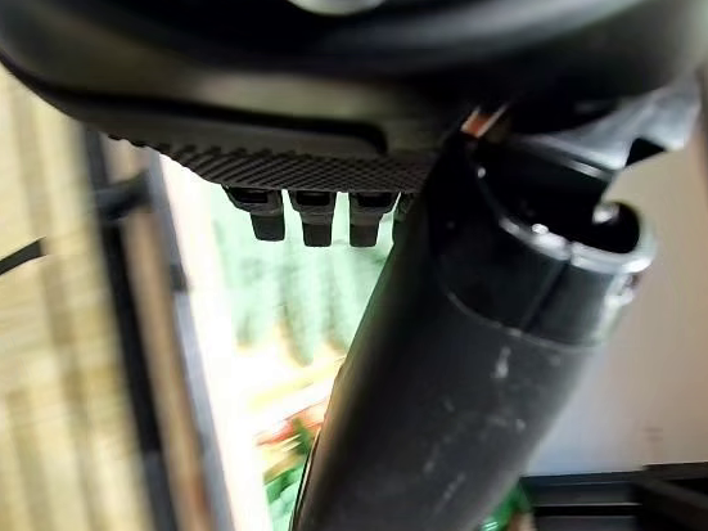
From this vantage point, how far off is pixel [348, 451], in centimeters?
7 cm
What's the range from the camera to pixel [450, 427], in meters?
0.06 m
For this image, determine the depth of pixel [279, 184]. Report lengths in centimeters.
9 cm
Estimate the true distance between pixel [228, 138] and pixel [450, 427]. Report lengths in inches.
2 in
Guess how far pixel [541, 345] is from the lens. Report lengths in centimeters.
5 cm
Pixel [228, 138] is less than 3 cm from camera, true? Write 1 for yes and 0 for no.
0
